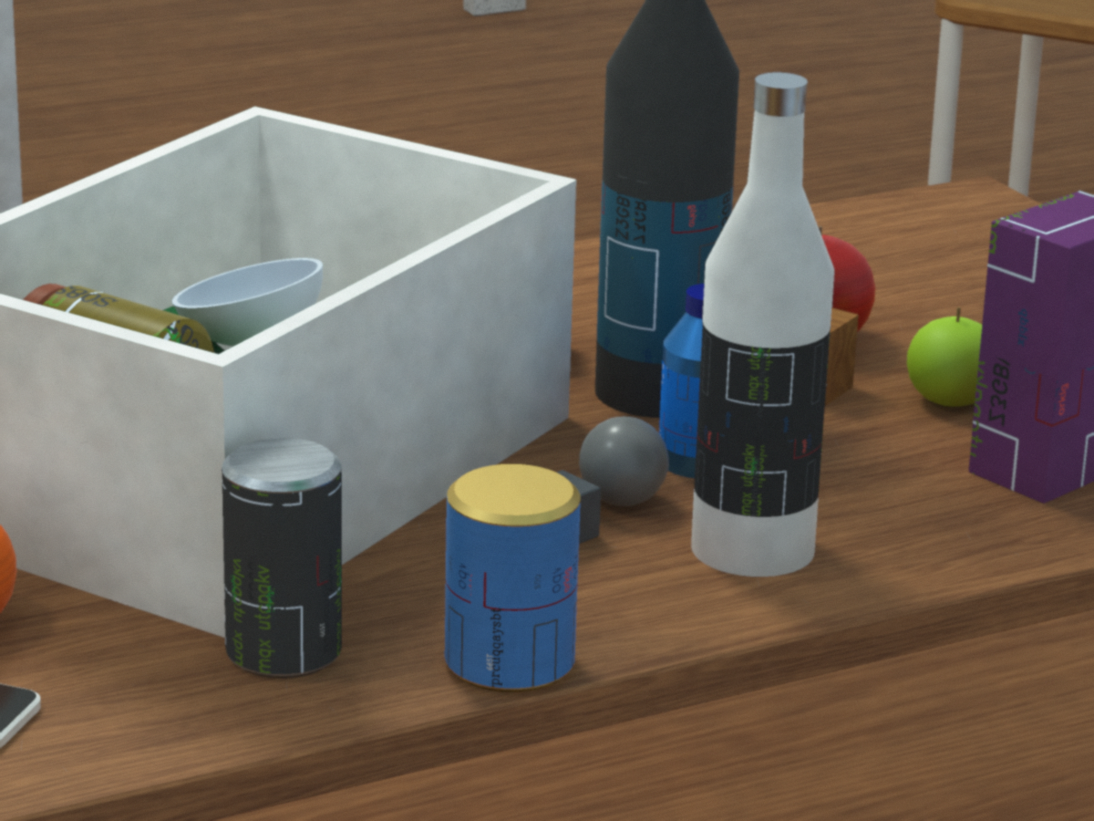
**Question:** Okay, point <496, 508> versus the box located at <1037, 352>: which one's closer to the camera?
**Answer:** point <496, 508>

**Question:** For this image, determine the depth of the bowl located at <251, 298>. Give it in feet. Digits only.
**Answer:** 5.9

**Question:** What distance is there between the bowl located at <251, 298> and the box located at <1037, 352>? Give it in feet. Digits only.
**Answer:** 1.6

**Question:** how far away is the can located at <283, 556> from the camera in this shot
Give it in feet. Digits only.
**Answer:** 5.3

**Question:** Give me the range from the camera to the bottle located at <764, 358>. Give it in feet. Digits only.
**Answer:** 5.7

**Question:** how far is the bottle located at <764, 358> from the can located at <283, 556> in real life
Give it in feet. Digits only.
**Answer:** 1.0

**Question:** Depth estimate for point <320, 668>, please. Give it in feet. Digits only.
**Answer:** 5.4

